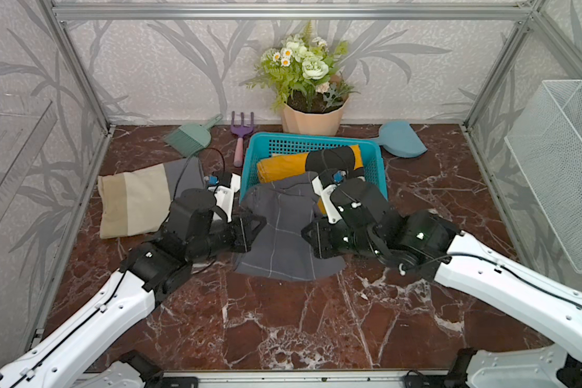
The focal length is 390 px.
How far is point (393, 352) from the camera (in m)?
0.812
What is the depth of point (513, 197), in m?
1.085
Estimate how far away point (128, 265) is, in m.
0.542
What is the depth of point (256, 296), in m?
0.881
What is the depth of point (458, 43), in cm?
107.1
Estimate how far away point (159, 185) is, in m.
1.059
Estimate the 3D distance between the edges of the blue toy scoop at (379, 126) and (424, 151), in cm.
15.4
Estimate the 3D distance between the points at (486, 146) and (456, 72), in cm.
26.4
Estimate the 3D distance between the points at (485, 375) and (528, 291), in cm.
25.1
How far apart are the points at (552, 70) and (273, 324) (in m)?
0.889
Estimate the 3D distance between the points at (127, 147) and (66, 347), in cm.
79.8
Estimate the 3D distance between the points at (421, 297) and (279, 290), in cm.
32.5
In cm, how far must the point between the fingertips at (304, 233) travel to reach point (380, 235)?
22.5
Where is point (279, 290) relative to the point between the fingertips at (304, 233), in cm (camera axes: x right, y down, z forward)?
-4.5, 16.2, 15.2
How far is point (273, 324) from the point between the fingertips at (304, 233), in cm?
24.7
